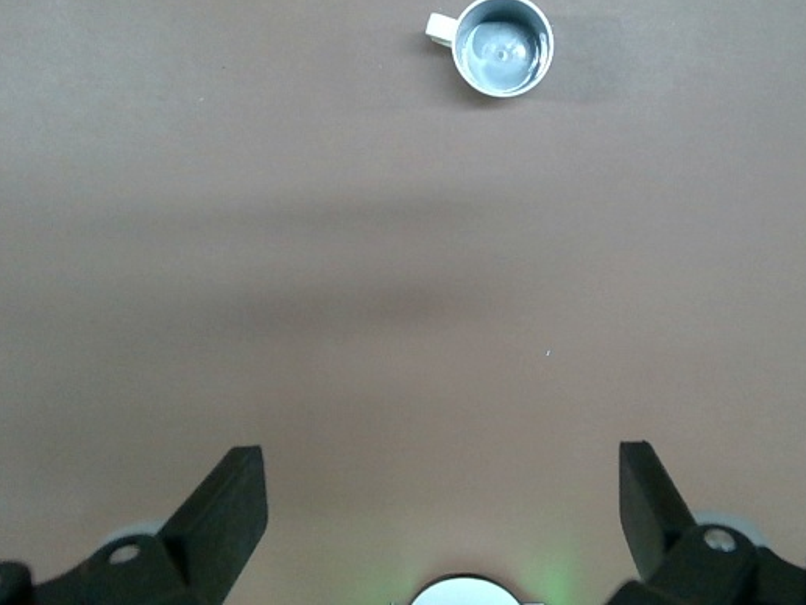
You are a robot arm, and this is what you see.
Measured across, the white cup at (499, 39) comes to 8.8 cm.
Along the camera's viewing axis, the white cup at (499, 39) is 56.5 cm out.
